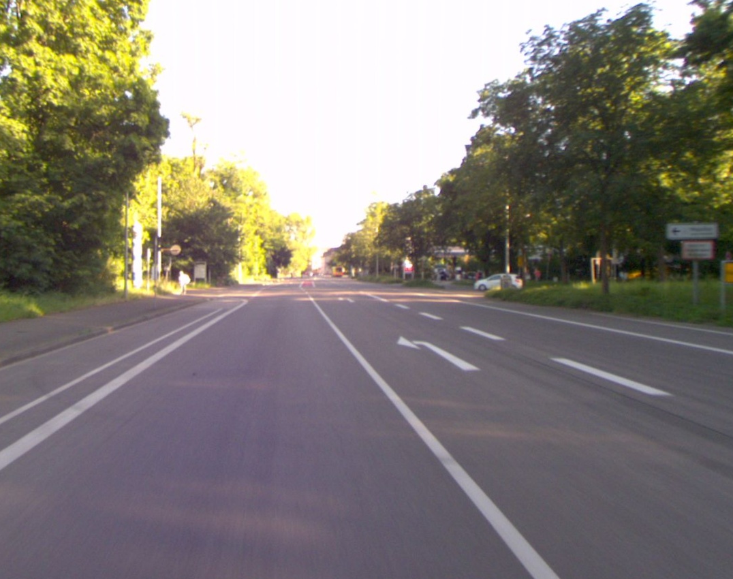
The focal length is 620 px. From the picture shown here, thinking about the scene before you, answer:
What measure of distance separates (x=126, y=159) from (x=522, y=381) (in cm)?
1949

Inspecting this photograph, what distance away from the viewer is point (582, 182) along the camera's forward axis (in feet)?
80.6

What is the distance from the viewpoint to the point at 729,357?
1282cm

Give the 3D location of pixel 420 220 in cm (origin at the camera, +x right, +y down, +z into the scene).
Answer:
(478, -730, 6653)

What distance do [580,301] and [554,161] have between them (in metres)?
5.78

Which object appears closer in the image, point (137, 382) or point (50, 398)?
point (50, 398)

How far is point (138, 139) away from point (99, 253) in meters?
10.0

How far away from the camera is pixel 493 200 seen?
111 feet

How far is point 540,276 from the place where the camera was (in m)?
61.6

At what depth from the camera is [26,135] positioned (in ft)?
82.3

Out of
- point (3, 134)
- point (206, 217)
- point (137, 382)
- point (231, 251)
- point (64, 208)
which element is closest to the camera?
point (137, 382)

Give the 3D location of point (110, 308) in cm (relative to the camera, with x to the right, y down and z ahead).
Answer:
(-1125, 84, 2524)

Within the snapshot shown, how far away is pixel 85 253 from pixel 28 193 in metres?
6.68

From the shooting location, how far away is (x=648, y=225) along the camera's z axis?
2459 centimetres

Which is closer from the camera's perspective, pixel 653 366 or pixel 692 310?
pixel 653 366

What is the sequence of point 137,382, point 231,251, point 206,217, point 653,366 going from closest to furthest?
point 137,382 < point 653,366 < point 206,217 < point 231,251

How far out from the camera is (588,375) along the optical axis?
9928 mm

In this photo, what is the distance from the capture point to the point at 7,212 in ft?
73.3

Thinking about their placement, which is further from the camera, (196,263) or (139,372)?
(196,263)

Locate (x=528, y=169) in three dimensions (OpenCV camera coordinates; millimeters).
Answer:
(5879, -4659, 25326)

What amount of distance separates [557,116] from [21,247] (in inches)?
884

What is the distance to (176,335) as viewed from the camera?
653 inches

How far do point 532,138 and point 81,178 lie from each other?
18237 mm
